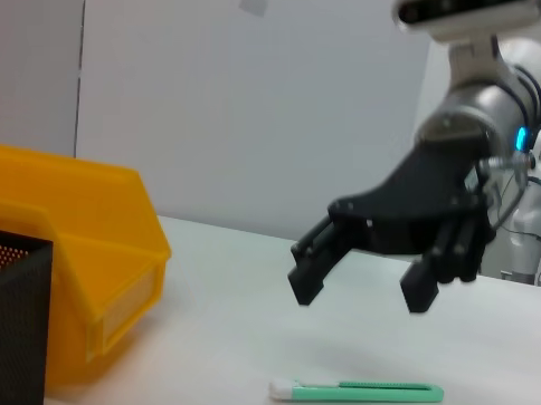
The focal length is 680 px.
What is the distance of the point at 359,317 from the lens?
2.039 feet

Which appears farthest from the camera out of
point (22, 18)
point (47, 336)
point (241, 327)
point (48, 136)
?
point (48, 136)

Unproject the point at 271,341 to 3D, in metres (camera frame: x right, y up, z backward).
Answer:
(0.000, -0.112, -0.541)

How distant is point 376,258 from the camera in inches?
31.78

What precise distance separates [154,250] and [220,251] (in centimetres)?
23.1

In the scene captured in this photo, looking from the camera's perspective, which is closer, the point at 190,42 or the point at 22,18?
the point at 22,18

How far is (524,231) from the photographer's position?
1.82 meters

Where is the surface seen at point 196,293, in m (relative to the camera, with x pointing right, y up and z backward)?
(-0.068, -0.084, -0.618)

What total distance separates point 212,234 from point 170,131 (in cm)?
14.0

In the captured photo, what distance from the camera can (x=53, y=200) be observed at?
525 mm

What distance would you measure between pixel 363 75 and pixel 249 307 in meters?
0.33

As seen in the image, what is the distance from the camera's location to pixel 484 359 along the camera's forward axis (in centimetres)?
57.1

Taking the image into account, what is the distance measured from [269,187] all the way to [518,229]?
3.899 ft

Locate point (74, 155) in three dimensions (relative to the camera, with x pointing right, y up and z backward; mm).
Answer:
(-245, 59, -844)

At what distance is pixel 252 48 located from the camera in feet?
2.63

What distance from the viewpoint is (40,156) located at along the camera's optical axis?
523mm

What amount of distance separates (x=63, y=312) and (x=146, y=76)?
0.48 meters

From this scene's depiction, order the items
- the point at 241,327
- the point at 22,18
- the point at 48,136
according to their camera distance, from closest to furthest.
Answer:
the point at 241,327, the point at 22,18, the point at 48,136

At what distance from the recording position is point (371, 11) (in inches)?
30.80

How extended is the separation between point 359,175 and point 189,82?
23.2cm

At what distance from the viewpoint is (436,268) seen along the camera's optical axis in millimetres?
352

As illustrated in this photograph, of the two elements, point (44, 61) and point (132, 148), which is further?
point (132, 148)

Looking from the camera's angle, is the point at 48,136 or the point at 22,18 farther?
the point at 48,136
